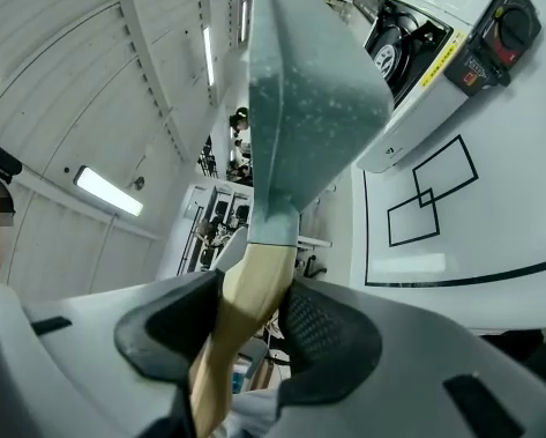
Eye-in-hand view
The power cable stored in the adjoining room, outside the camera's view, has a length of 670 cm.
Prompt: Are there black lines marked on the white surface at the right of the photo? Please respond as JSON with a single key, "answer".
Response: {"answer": "yes"}

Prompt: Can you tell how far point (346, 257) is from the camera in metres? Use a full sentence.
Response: In camera coordinates, point (346, 257) has a depth of 1.7 m.

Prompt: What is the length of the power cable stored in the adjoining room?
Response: 670 cm

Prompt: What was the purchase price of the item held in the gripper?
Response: The purchase price cannot be determined from the photo.

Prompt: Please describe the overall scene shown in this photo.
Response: A gripper with dark finger pads holds a tool that has a pale wooden handle and a greenish-blue end. To the right is a white surface with black line markings and a stove, while the background shows a large indoor space with white walls, bright ceiling lights and various pieces of equipment. The view appears to be rotated onto its side.

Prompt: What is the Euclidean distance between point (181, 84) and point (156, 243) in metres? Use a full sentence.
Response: The distance separating point (181, 84) and point (156, 243) is roughly 3.4 m.

